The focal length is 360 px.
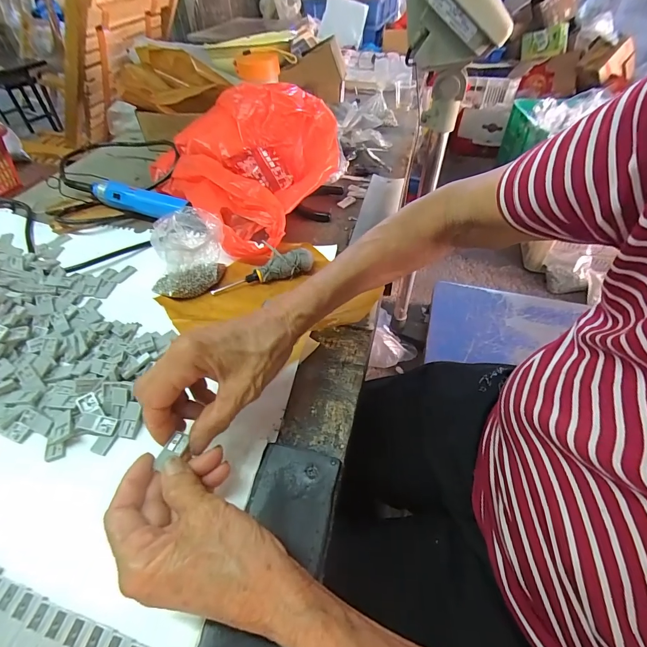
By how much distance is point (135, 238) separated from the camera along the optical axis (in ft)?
1.673

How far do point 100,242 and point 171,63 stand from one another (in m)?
0.457

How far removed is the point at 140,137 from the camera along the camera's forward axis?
0.787 meters

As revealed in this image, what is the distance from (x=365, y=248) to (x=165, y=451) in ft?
0.698

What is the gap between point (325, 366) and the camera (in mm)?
340

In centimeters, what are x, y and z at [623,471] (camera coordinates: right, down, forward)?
(16.1, 8.0, 19.2)

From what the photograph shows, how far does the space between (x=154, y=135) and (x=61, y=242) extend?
360 millimetres

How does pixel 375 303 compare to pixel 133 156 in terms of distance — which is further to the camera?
pixel 133 156

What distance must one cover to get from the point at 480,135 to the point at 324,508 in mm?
2527

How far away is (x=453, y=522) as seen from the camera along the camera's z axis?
13.32 inches

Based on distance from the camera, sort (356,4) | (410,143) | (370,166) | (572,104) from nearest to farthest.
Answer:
1. (370,166)
2. (410,143)
3. (356,4)
4. (572,104)

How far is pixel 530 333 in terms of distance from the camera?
1.082 m

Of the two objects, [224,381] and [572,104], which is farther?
[572,104]

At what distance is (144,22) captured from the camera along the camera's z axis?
1335 millimetres

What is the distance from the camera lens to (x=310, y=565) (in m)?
0.221

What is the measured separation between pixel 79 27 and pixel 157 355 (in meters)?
1.189

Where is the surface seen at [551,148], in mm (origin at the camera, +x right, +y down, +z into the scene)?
(154, -118, 241)

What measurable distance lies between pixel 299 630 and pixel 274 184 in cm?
51.8

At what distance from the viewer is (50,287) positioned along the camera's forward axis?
41.0cm

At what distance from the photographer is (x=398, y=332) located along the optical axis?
117.4 centimetres

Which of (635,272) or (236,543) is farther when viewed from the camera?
(635,272)

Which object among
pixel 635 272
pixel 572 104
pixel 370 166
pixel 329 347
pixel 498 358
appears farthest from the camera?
pixel 572 104

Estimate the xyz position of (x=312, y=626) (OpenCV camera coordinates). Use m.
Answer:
(-0.005, 0.142, 0.168)
